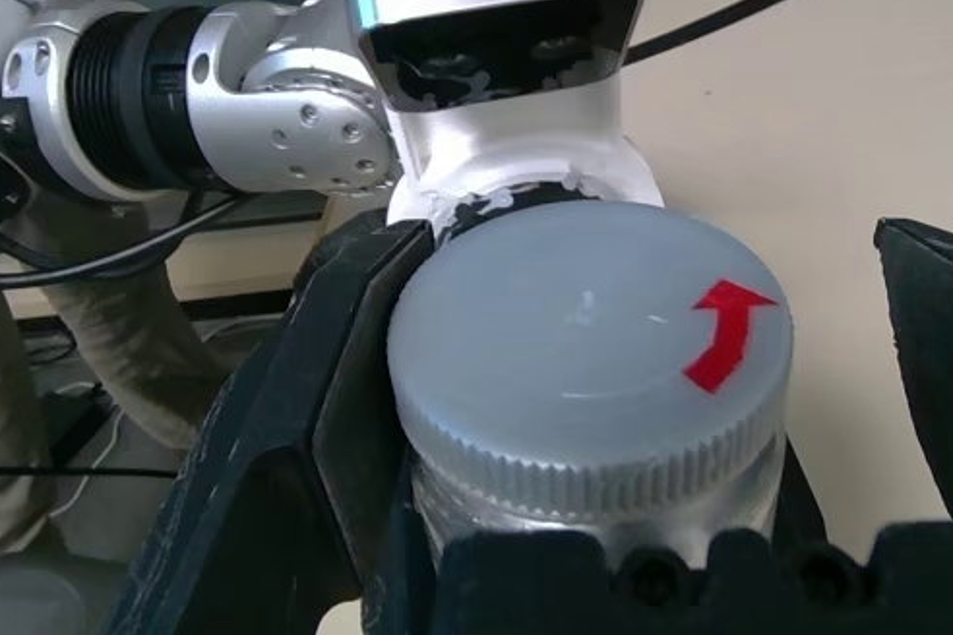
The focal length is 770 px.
[INFO] width (the ribbed silver cap) (centimetres): 5
[INFO] depth reading for the ribbed silver cap (centimetres): 9
